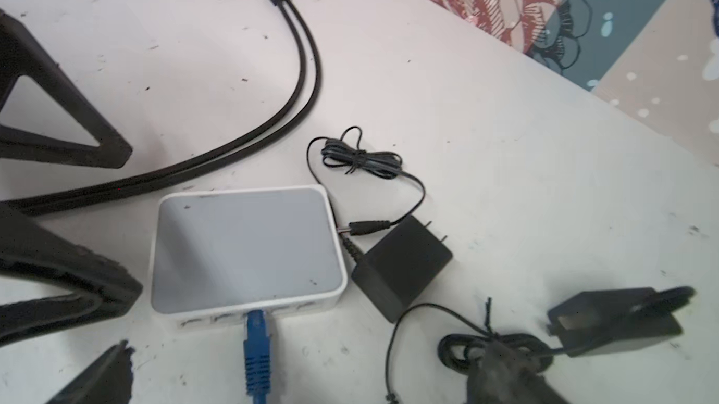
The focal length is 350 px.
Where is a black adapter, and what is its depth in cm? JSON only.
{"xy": [408, 257], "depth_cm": 20.4}
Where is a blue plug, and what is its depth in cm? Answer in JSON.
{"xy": [255, 344], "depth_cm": 17.3}
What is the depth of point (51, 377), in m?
0.164
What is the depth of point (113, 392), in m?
0.085
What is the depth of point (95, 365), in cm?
8.1
